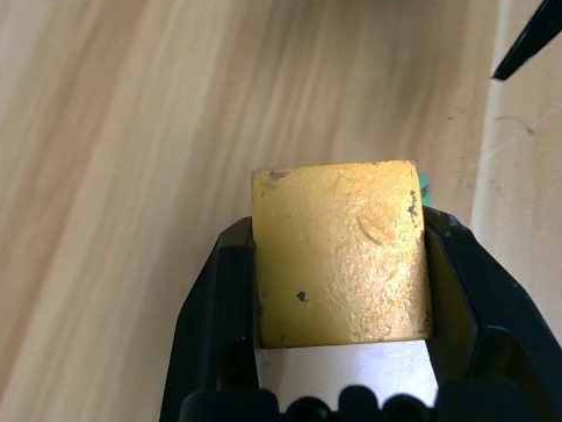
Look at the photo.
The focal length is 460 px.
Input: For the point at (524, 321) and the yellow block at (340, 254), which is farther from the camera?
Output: The yellow block at (340, 254).
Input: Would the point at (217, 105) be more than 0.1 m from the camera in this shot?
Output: Yes.
